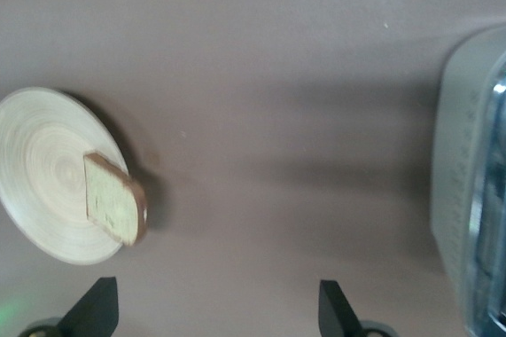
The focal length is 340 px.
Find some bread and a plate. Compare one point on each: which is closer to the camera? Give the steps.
Bread: at (116, 201), depth ≈ 49.8 cm
Plate: at (42, 130), depth ≈ 56.7 cm
Depths: 49.8 < 56.7
Closer: bread
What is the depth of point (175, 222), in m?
0.554
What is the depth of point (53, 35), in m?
0.521
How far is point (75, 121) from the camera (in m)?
0.528
